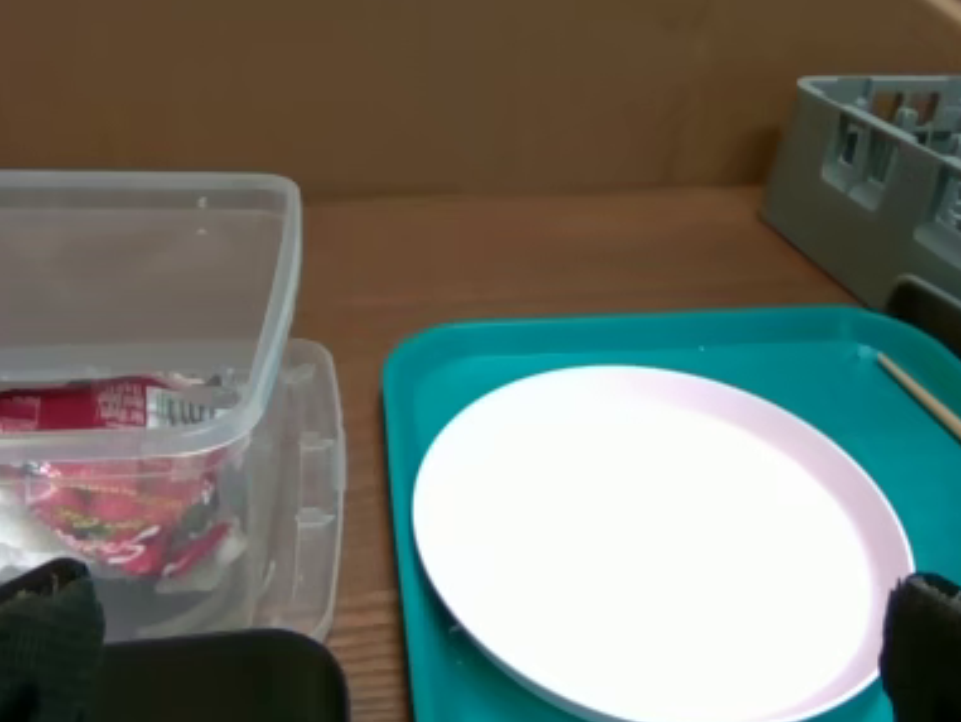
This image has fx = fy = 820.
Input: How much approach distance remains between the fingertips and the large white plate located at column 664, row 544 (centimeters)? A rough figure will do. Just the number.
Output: 18
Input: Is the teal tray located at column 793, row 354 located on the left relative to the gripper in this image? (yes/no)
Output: no
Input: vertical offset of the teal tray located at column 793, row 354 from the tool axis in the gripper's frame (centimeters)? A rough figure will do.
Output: down by 15
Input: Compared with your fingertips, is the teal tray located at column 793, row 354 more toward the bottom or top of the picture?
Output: top
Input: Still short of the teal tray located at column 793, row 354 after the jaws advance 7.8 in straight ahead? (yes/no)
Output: yes
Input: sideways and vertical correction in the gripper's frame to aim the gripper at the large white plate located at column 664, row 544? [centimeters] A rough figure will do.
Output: right by 7 / down by 15
